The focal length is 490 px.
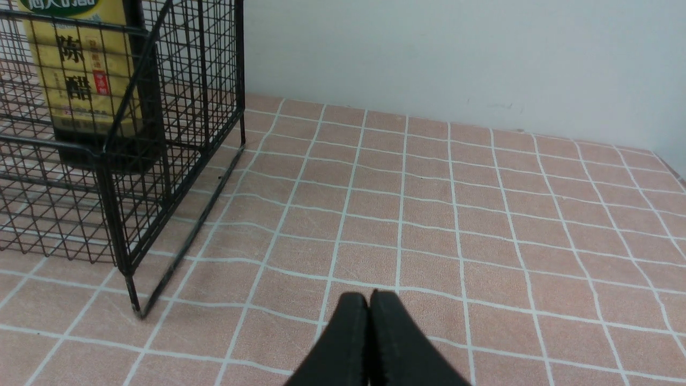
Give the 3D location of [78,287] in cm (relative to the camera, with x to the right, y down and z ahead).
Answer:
(-18.6, 5.8, 33.0)

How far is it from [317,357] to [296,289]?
0.270 metres

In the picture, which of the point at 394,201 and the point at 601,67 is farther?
the point at 601,67

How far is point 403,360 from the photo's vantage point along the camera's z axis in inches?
3.25

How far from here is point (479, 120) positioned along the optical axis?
59.5 centimetres

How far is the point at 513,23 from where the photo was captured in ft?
1.713

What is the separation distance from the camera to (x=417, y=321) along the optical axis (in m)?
0.337

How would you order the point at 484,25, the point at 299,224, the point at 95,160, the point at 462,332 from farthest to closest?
the point at 484,25
the point at 299,224
the point at 462,332
the point at 95,160

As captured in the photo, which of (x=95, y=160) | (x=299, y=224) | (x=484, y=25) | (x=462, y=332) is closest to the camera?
(x=95, y=160)

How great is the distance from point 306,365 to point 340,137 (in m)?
0.471

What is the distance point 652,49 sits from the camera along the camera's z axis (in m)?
0.524

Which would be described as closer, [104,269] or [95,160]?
[95,160]

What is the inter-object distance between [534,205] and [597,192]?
8.3 cm

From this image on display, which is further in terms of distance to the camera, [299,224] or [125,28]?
[299,224]

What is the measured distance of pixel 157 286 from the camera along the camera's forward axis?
0.338 m

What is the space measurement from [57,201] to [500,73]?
463 mm

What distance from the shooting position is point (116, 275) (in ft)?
1.122

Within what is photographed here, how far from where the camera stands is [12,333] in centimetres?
29.5

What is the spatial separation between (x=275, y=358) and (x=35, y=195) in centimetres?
25.7

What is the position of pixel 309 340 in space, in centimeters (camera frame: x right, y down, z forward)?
(-2.8, 8.9, 31.4)

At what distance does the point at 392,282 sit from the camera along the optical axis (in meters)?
0.365

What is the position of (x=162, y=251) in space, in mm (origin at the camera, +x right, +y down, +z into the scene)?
(-143, 37, 366)

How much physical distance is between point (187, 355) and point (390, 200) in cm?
22.6
